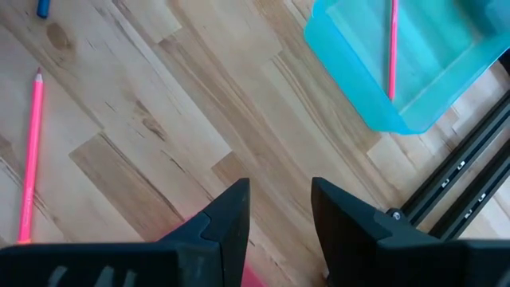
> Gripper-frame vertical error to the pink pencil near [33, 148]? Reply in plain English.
The up/down move of the end effector in its own frame that lines it up with the pink pencil near [33, 148] is 3.5 cm down.
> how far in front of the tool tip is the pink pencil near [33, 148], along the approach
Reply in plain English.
The forward distance from the fingertips along the approach axis to the pink pencil near [33, 148] is 13.4 cm.
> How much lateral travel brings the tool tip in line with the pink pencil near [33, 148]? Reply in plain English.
The side-to-side move that centers the gripper on the pink pencil near [33, 148] is 23.1 cm left.
